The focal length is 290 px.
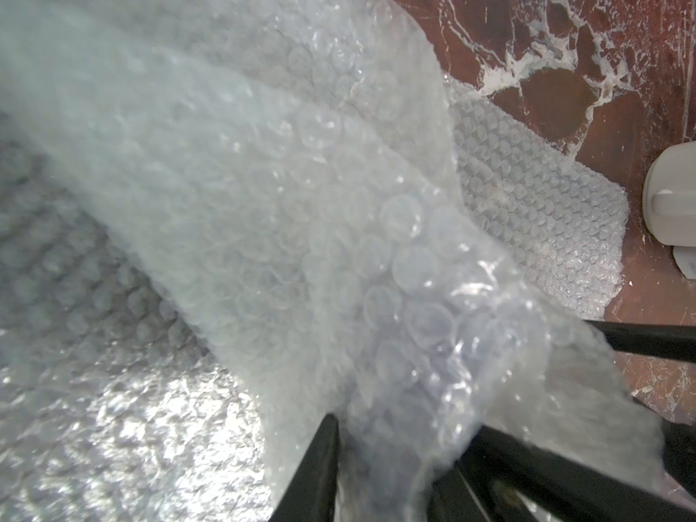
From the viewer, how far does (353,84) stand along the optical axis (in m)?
0.138

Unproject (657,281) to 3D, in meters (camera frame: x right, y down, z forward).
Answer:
(0.300, 0.018, 0.256)

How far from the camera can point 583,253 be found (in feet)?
0.694

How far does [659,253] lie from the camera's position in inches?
9.94

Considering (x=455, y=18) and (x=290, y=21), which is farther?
(x=455, y=18)

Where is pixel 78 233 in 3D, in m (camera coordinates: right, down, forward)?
(-0.096, -0.009, 0.113)

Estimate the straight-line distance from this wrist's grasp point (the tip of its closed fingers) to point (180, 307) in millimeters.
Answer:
90

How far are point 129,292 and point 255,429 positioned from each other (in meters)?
0.077

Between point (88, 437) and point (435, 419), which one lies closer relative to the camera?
point (435, 419)

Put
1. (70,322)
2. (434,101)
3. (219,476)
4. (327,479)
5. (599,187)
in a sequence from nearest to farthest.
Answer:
(327,479) → (70,322) → (219,476) → (434,101) → (599,187)

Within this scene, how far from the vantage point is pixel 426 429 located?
72mm

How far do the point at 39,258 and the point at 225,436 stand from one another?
3.71 inches

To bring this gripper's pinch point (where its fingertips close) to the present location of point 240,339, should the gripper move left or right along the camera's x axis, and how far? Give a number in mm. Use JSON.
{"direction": "left", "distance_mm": 56}

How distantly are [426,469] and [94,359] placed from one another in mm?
125

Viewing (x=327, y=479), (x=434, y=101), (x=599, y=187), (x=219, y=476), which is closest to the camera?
(x=327, y=479)

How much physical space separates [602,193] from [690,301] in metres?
0.205

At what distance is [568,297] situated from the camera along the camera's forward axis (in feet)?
0.686

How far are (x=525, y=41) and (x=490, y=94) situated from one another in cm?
4.6

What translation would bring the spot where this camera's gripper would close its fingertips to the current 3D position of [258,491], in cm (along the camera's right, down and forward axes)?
(-5.0, 5.2, 4.8)

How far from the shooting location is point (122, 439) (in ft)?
0.405

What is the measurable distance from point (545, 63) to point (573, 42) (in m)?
0.033

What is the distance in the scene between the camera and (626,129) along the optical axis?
0.218m

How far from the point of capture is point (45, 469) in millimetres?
117

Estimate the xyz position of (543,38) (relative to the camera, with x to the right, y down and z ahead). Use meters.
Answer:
(0.129, -0.137, 0.180)

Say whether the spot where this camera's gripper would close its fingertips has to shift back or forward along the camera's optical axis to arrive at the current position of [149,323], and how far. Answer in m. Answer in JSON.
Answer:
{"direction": "forward", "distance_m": 0.028}

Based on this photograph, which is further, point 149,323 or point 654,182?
point 654,182

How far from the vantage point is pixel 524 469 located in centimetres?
6.5
